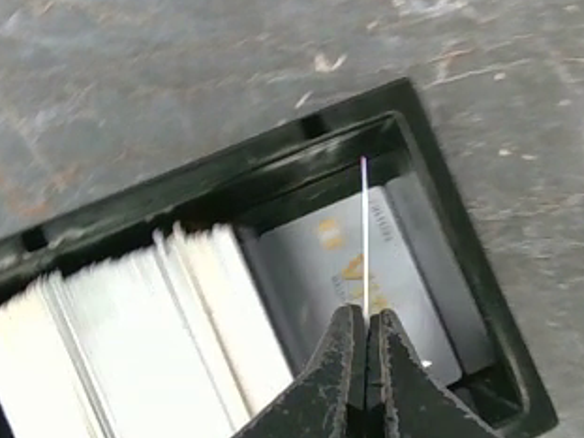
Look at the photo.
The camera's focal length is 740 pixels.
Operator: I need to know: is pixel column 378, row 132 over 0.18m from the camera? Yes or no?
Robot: Yes
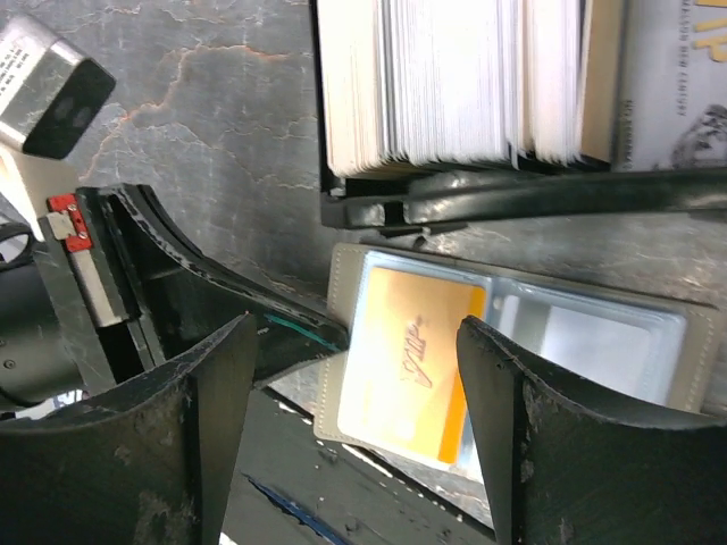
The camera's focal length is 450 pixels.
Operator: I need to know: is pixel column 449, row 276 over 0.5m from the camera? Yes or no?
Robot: No
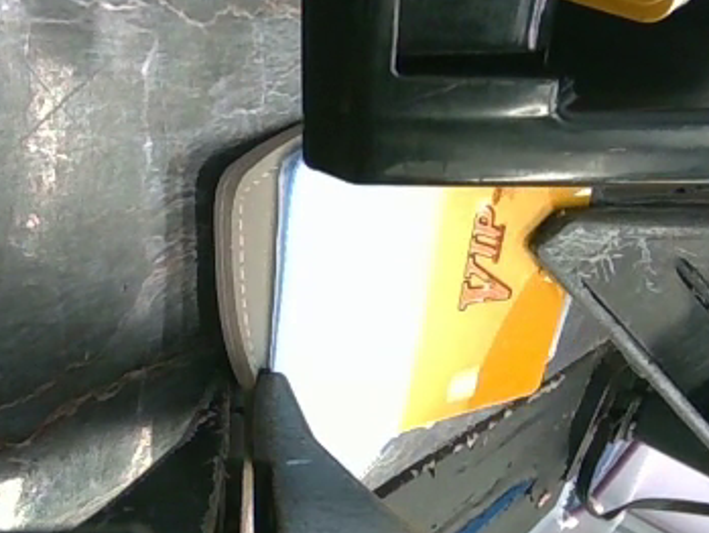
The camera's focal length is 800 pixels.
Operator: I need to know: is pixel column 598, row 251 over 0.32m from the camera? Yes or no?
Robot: No
